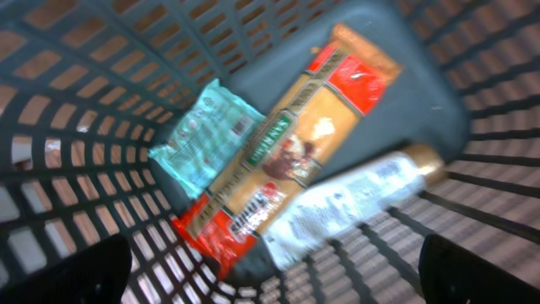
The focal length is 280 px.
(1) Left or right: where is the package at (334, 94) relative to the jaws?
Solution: right
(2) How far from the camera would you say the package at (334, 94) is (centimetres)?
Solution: approx. 31.1 cm
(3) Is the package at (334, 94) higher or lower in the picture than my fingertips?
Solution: higher
